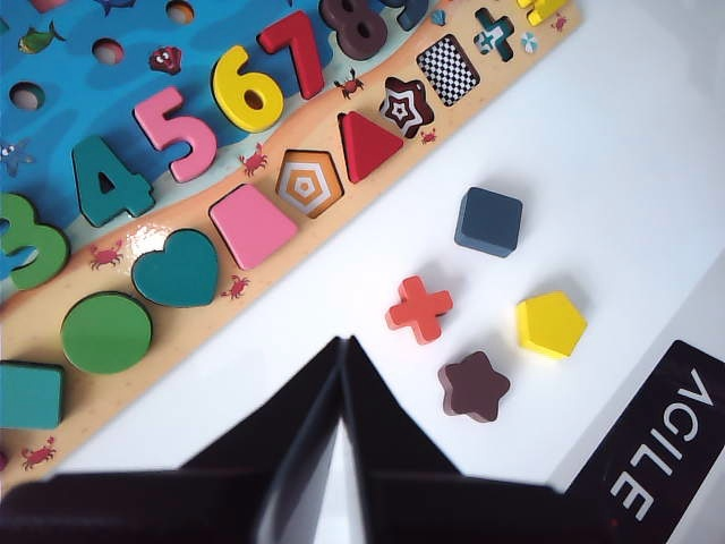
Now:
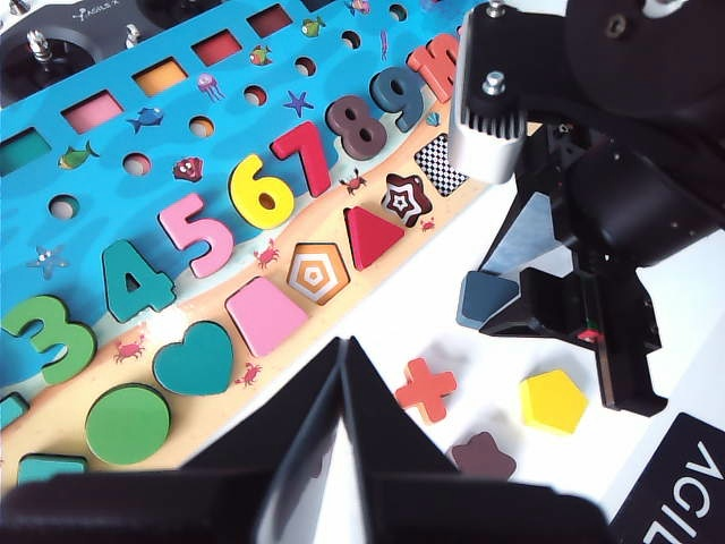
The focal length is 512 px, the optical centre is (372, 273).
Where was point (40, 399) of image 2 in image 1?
[11, 303]
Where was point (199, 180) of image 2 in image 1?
[178, 73]
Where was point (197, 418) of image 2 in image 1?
[181, 330]
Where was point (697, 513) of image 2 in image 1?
[684, 437]
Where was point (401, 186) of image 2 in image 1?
[401, 92]
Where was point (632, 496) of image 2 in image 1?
[622, 420]
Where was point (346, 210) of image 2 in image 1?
[340, 115]
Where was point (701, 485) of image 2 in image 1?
[691, 411]
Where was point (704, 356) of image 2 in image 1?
[705, 284]
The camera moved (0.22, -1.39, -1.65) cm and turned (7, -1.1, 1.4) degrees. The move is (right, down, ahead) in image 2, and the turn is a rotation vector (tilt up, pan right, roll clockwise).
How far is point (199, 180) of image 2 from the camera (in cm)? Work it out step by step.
Match in image 1: (178, 73)
Lens distortion: small
Corrected for the turn = (178, 73) rotated by (-7, 1.1, -1.4) degrees = (192, 148)
Shift in y = 148 - 180 = -32 px
Pixels from centre = 148 - 273 = -125 px
Depth = (focal length × move down - pixels from centre × move ahead) / shift = (512 × (-1.39) - (-125) × (-1.65)) / (-32) = (-711.68 - 206.25) / (-32) = -917.93 / (-32) = 28.7 cm
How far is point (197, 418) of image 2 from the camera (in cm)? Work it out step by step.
Match in image 1: (181, 330)
Lens distortion: small
Corrected for the turn = (181, 330) rotated by (-7, 1.1, -1.4) degrees = (190, 399)
Shift in y = 399 - 418 = -19 px
Pixels from centre = 399 - 273 = 126 px
Depth = (focal length × move down - pixels from centre × move ahead) / shift = (512 × (-1.39) - 126 × (-1.65)) / (-19) = (-711.68 - (-207.9)) / (-19) = -503.78 / (-19) = 26.5 cm
